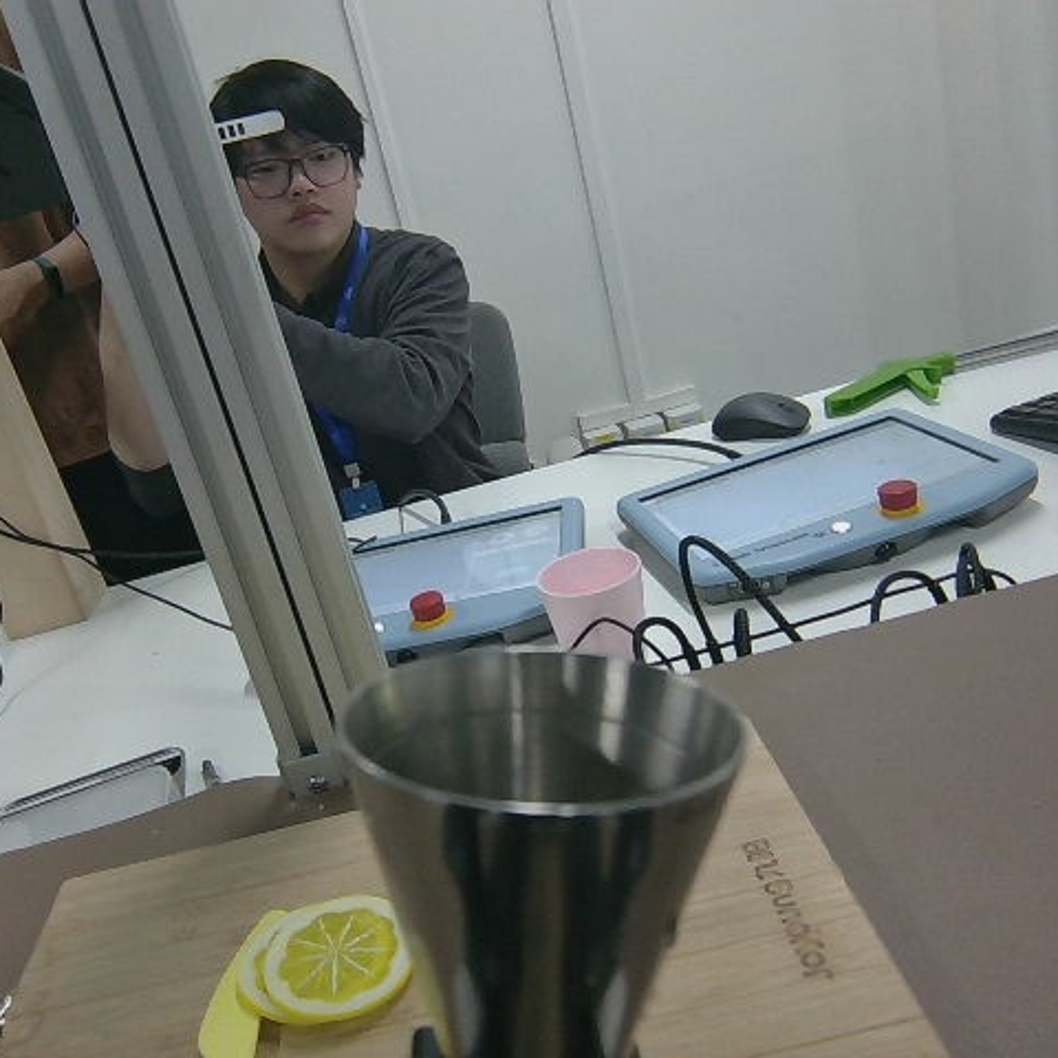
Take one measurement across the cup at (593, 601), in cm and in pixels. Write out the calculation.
Actual size ~ 6.8 cm
Endpoints: (545, 601), (642, 601)
Size in pixels = 642 - 545 = 97 px
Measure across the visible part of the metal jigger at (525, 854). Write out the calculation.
Actual size ~ 3.6 cm
Endpoints: (378, 854), (702, 854)
Size in pixels = 702 - 378 = 324 px
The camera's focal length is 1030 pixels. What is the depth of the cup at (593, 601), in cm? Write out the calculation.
Depth = focal length * actual size / size in pixels = 1030 * 6.8 / 97 = 72.2 cm
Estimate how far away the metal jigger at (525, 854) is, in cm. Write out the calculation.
Depth = focal length * actual size / size in pixels = 1030 * 3.6 / 324 = 11.4 cm
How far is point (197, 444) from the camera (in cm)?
45.6
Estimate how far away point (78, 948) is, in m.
0.437
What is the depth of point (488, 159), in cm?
224.5
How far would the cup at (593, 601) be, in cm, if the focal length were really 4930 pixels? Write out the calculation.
Depth = focal length * actual size / size in pixels = 4930 * 6.8 / 97 = 345.6 cm
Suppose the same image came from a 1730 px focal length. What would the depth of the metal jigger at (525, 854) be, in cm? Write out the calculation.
Depth = focal length * actual size / size in pixels = 1730 * 3.6 / 324 = 19.2 cm
